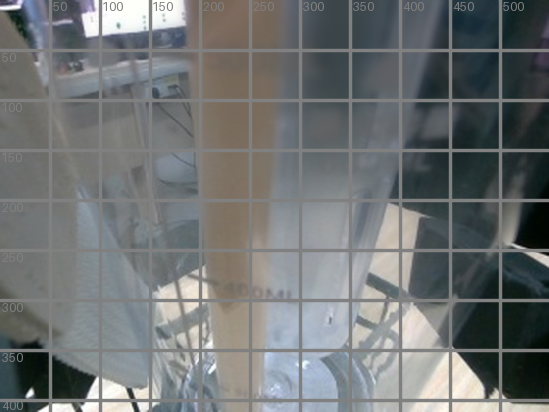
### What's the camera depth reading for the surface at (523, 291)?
7.0cm

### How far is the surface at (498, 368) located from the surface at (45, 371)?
8.5cm

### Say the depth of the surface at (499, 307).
7.4cm

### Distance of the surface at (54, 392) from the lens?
6.5cm

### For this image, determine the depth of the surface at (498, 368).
7.5cm

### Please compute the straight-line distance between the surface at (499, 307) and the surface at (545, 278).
0.9cm

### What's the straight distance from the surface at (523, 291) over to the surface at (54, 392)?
8.7cm

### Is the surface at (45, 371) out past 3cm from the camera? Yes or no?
yes

